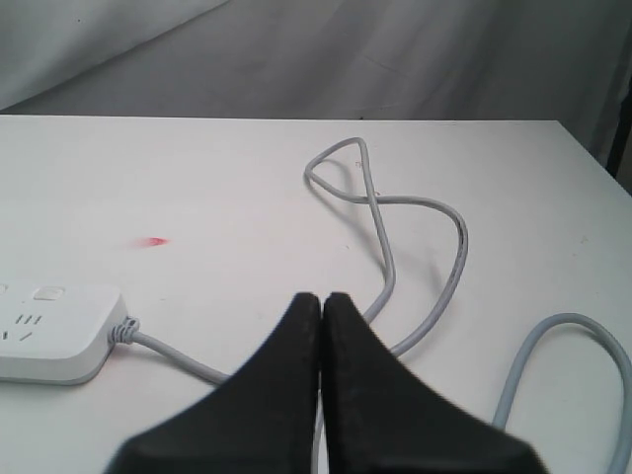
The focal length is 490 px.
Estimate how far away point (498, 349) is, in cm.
34.4
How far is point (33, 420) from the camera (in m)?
0.297
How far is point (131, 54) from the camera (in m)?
0.890
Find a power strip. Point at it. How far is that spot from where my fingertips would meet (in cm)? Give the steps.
Where the fingertips would meet: at (321, 352), depth ≈ 12.0 cm
Power strip: at (55, 328), depth ≈ 31.7 cm
Forward = object depth − fingertip depth = 31.7 − 12.0 = 19.7 cm
Right of the fingertips ≈ -16.8 cm
Down from the fingertips ≈ 3.9 cm
Straight-line distance = √(forward² + right² + down²) = √(19.7² + (-16.8)² + 3.9²) = 26.2 cm
